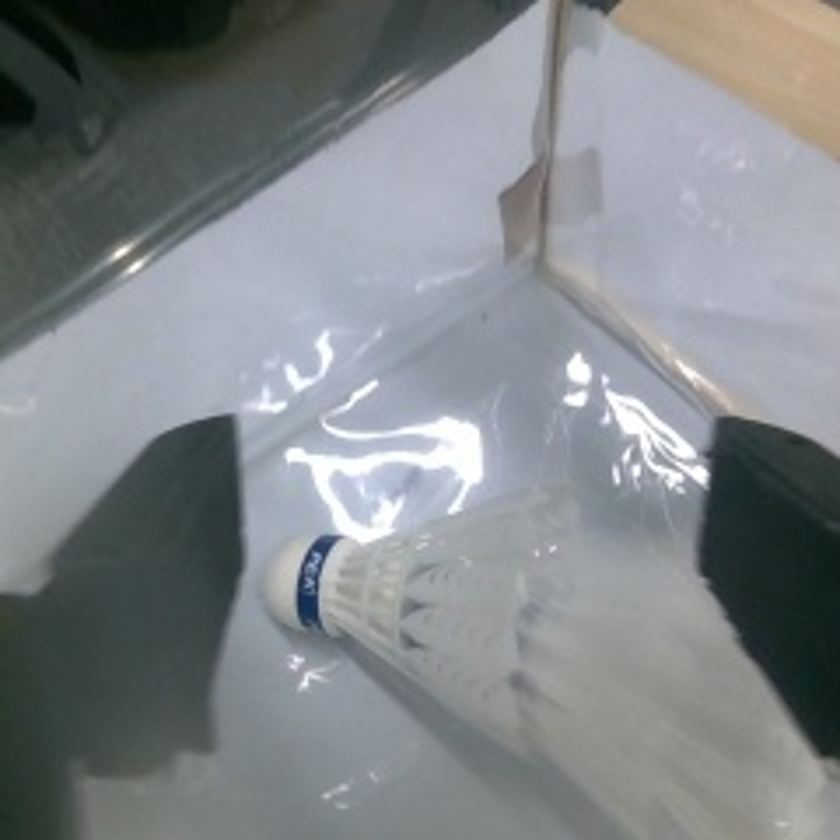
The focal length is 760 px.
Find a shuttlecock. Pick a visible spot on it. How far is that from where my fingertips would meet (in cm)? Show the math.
Where the fingertips would meet: at (465, 463), depth ~ 11.2 cm
Shuttlecock: at (551, 628), depth ~ 20.3 cm
Ahead = object depth - fingertip depth = 20.3 - 11.2 = 9.1 cm
Right of the fingertips ~ 3.0 cm
Down from the fingertips ~ 4.9 cm
Straight-line distance = sqrt(ahead**2 + right**2 + down**2) = sqrt(9.1**2 + 3.0**2 + 4.9**2) = 10.8 cm
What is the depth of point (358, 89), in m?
0.311
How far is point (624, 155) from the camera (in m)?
0.277
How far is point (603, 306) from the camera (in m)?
0.247
